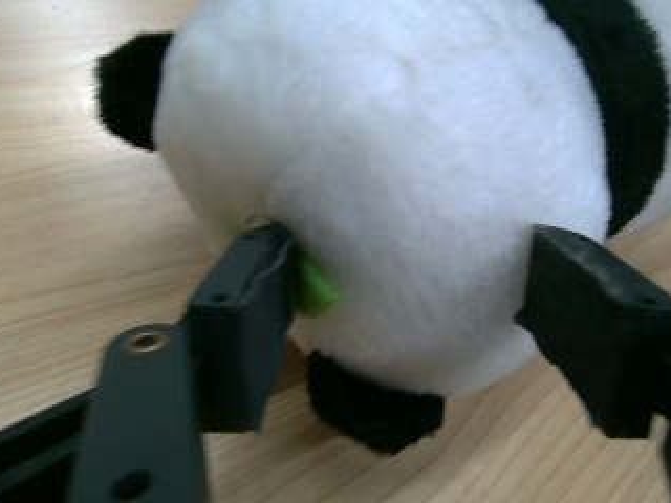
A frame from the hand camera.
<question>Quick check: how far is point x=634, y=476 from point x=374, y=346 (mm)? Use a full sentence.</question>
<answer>The 3D distance between point x=634, y=476 and point x=374, y=346 comes to 128 millimetres.</answer>
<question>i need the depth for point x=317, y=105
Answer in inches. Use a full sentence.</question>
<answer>Point x=317, y=105 sits 3.9 inches from the camera.</answer>
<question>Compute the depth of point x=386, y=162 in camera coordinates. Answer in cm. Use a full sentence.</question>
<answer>The range from the camera to point x=386, y=162 is 9.7 centimetres.</answer>
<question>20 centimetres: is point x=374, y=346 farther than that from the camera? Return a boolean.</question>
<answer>false</answer>
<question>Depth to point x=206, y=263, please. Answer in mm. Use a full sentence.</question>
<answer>From the lens, point x=206, y=263 is about 175 millimetres away.</answer>
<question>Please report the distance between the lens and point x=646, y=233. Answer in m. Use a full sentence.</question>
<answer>The distance from the camera to point x=646, y=233 is 0.273 metres.</answer>
